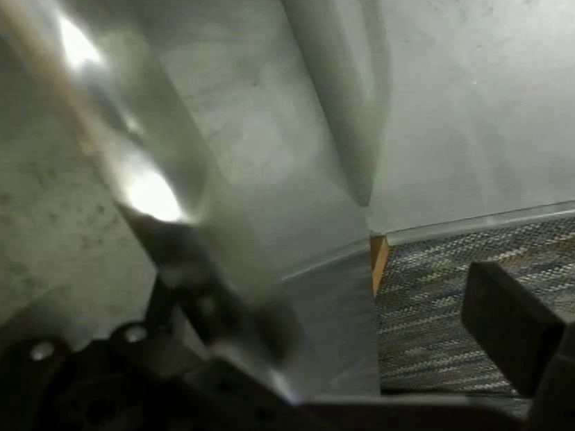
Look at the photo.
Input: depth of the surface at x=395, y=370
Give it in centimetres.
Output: Approximately 111.2 cm.
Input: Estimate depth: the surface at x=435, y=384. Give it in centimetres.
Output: Approximately 110.1 cm.
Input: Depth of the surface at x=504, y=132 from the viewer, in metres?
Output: Approximately 0.817 m.
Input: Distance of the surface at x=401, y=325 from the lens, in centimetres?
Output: Approximately 104.9 cm.
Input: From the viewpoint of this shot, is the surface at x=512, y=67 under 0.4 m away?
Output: No.
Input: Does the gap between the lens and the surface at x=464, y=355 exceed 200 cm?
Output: No.
